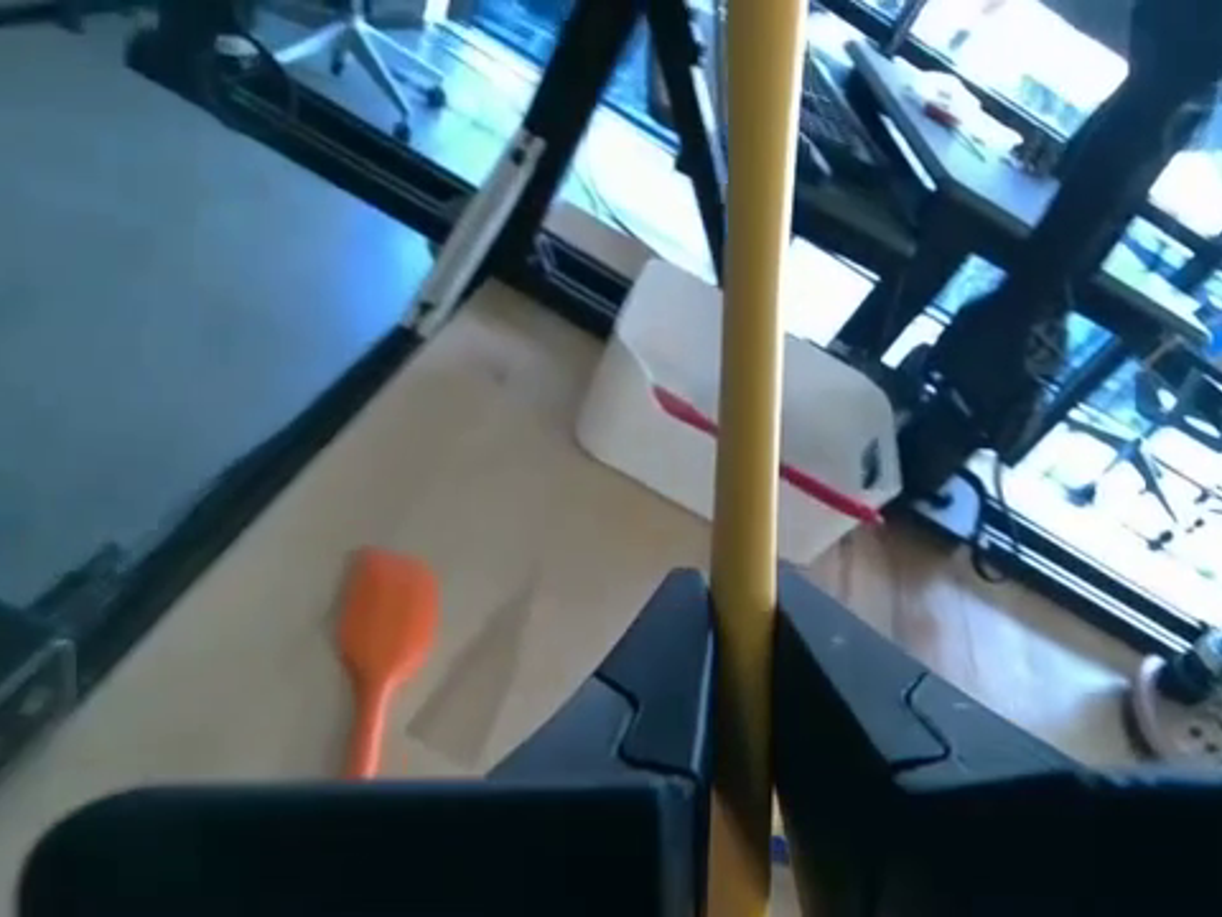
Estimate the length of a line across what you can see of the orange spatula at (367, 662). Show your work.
Physical size ≈ 3.3 cm
Edges: (339, 660), (420, 667)
Size in the image = √((420 - 339)² + (667 - 660)²) = 81 px
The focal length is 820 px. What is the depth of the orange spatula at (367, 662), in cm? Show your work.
Depth = focal length · physical size / size in the image = 820 · 3.3 / 81 = 33.4 cm
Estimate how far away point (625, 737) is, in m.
0.062
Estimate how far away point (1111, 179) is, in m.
0.470
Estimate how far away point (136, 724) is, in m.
0.281
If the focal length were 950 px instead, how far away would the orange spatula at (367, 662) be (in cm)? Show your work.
Depth = focal length · physical size / size in the image = 950 · 3.3 / 81 = 38.7 cm
